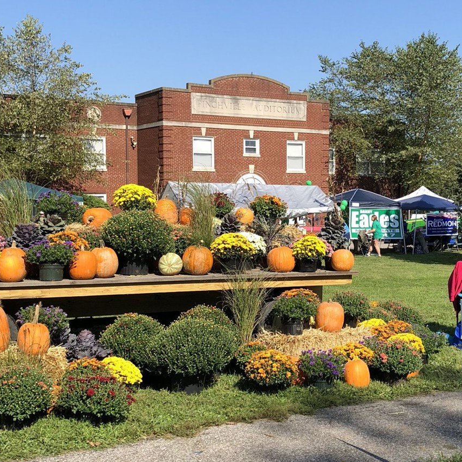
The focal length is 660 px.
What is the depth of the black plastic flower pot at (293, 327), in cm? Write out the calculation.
Edge pixels: (281, 327), (303, 327)
True size ~ 24.9 cm
Size in pixels = 303 - 281 = 22 px
Depth = focal length * true size / size in pixels = 660 * 24.9 / 22 = 747.0 cm
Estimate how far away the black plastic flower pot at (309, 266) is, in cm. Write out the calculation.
Edge pixels: (296, 266), (318, 266)
True size ~ 27.0 cm
Size in pixels = 318 - 296 = 22 px
Depth = focal length * true size / size in pixels = 660 * 27.0 / 22 = 810.0 cm
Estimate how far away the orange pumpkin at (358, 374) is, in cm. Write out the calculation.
Edge pixels: (357, 358), (357, 387)
True size ~ 28.3 cm
Size in pixels = 387 - 358 = 29 px
Depth = focal length * true size / size in pixels = 660 * 28.3 / 29 = 644.1 cm
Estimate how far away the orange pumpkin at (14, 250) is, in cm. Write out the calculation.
Edge pixels: (1, 252), (25, 252)
True size ~ 24.9 cm
Size in pixels = 25 - 1 = 24 px
Depth = focal length * true size / size in pixels = 660 * 24.9 / 24 = 684.8 cm
